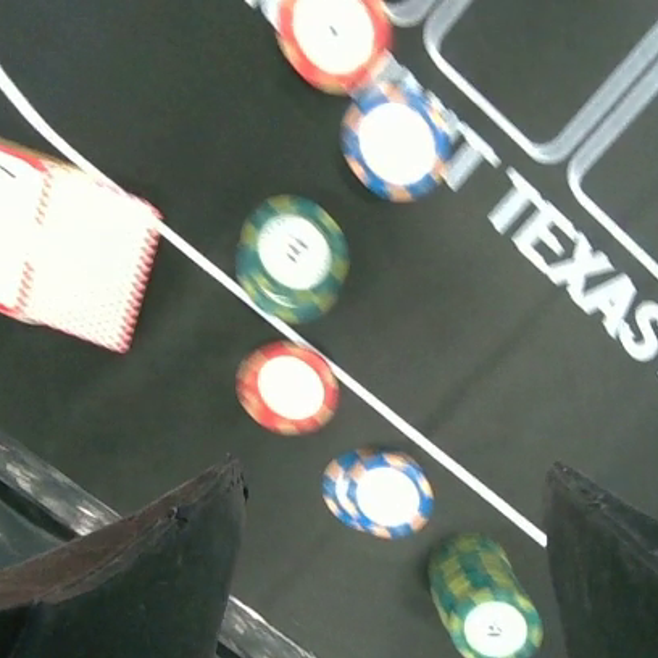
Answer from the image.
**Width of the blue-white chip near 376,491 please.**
5.3 cm

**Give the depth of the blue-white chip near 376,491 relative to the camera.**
29.3 cm

